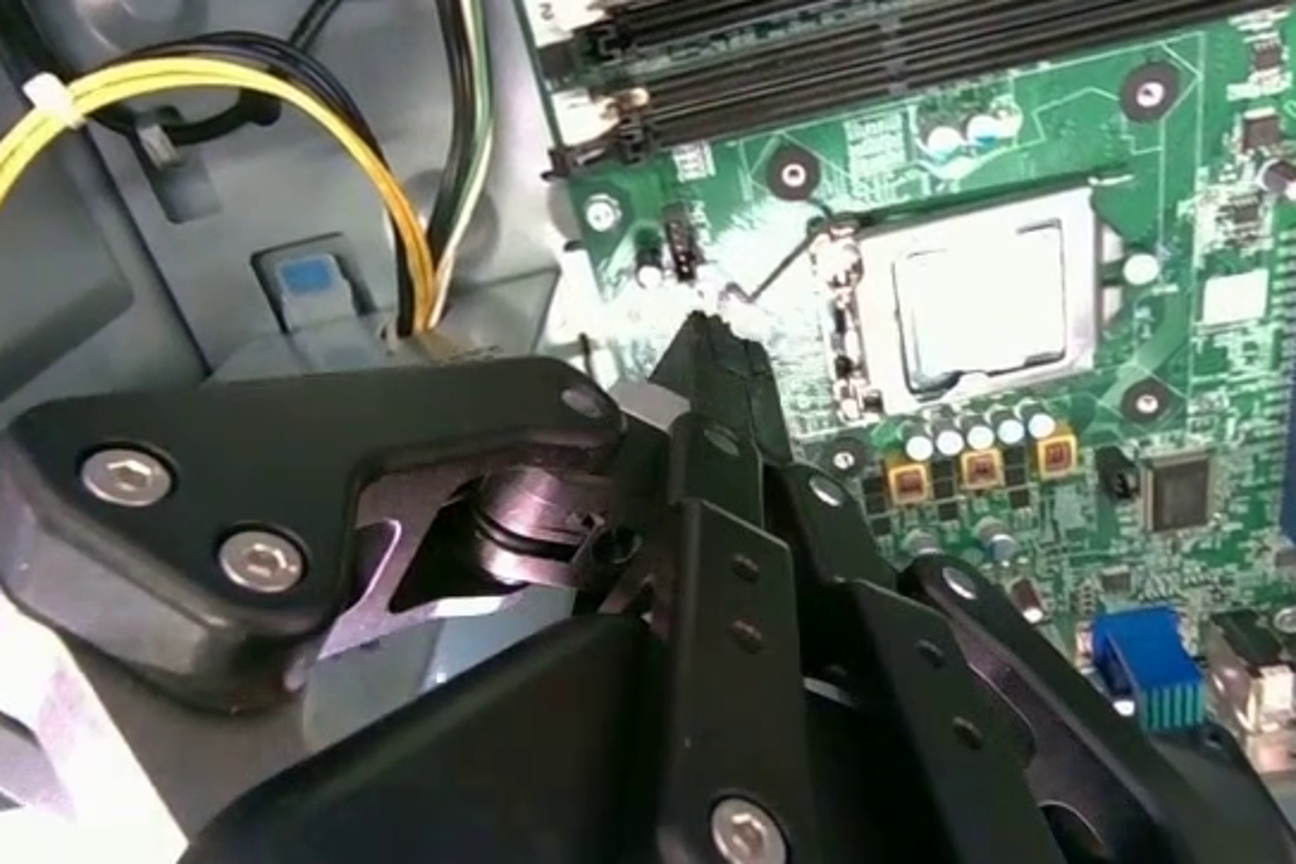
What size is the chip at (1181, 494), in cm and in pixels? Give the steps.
Actual span ≈ 1.6 cm
Edges: (1149, 494), (1211, 494)
Span in the image = 1211 − 1149 = 62 px
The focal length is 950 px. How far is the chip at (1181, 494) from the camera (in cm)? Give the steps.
Depth = focal length × actual span ÷ span in the image = 950 × 1.6 ÷ 62 = 24.5 cm
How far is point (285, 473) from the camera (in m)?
0.081
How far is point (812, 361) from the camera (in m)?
0.232
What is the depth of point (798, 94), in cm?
19.8
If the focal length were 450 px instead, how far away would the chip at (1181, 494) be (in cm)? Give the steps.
Depth = focal length × actual span ÷ span in the image = 450 × 1.6 ÷ 62 = 11.6 cm
